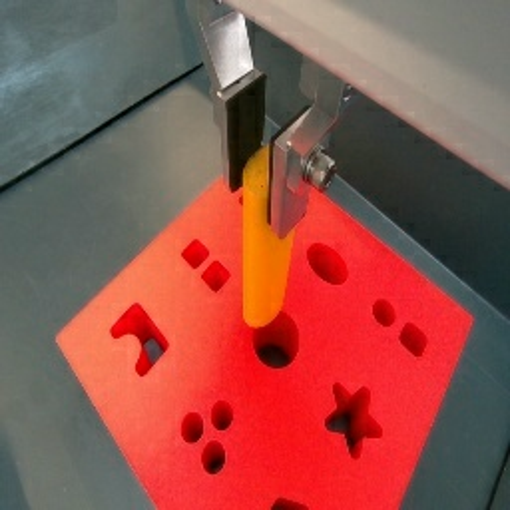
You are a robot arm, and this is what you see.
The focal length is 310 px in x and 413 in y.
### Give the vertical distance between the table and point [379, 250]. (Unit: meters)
0.05

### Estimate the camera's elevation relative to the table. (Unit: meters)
0.27

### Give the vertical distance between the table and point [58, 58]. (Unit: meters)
0.05

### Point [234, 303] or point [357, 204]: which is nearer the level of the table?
point [357, 204]

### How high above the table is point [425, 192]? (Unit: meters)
0.04

